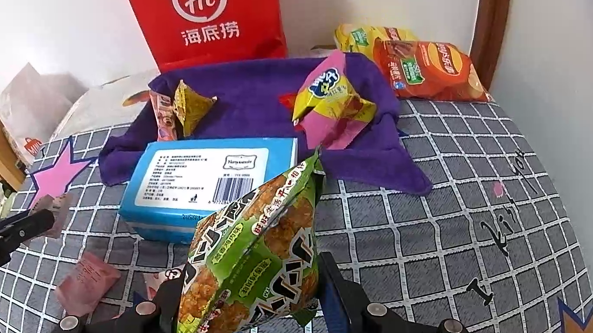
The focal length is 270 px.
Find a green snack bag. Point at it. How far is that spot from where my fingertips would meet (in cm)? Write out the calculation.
Where the fingertips would meet: pixel (264, 263), depth ≈ 12.9 cm
Green snack bag: pixel (252, 253), depth ≈ 7.4 cm
Forward = object depth − fingertip depth = 7.4 − 12.9 = -5.5 cm
Right of the fingertips ≈ -0.4 cm
Down from the fingertips ≈ -1.8 cm
Total distance = √(forward² + right² + down²) = √((-5.5)² + (-0.4)² + (-1.8)²) = 5.8 cm
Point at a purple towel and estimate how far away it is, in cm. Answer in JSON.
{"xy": [247, 89], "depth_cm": 39.2}
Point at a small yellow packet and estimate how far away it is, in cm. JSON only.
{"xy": [190, 106], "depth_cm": 32.6}
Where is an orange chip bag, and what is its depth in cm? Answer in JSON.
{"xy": [419, 69], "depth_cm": 31.3}
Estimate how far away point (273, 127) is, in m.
0.329
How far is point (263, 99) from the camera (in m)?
0.371
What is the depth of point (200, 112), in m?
0.342
